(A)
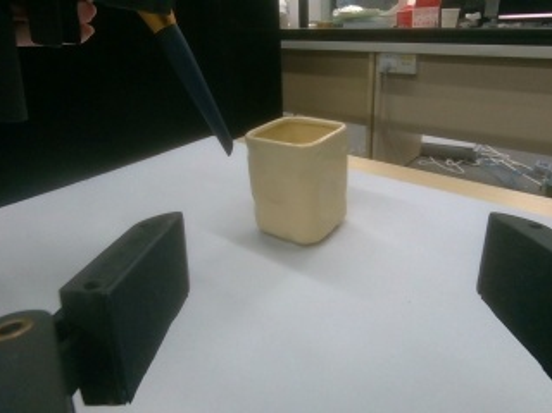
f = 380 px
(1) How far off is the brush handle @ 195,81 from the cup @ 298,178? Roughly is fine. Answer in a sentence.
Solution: Taking depth into account, the cup @ 298,178 and the brush handle @ 195,81 are 12 centimetres apart.
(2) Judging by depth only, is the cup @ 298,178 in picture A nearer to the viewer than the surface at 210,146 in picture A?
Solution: yes
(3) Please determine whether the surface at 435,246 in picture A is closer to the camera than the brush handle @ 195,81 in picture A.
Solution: no
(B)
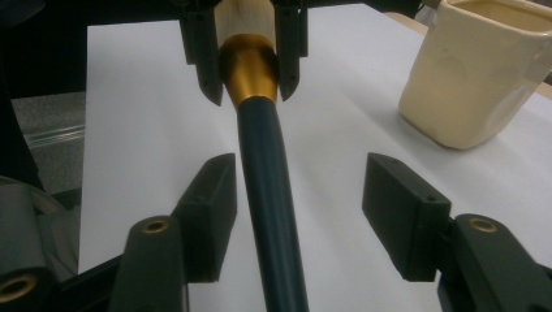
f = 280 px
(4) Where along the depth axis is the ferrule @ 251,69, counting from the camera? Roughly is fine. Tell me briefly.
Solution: The scene depth at the ferrule @ 251,69 is 12 centimetres.
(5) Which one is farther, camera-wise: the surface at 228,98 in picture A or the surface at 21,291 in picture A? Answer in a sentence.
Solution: Checking the surface at 228,98 in picture A against the surface at 21,291 in picture A, the farther from the camera turns out to be the surface at 228,98 in picture A.
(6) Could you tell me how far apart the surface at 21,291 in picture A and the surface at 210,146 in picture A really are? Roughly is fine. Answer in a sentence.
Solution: Going straight from the surface at 21,291 in picture A to the surface at 210,146 in picture A covers 39 centimetres.
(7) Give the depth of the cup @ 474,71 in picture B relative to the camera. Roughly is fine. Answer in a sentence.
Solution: The cup @ 474,71 in picture B is at a depth of 21 centimetres.
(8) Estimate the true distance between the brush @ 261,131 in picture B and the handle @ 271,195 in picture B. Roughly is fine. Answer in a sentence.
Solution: The distance separating the brush @ 261,131 in picture B and the handle @ 271,195 in picture B is roughly 2 centimetres.
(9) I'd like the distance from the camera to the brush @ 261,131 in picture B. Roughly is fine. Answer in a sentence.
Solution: The range from the camera to the brush @ 261,131 in picture B is 10 centimetres.
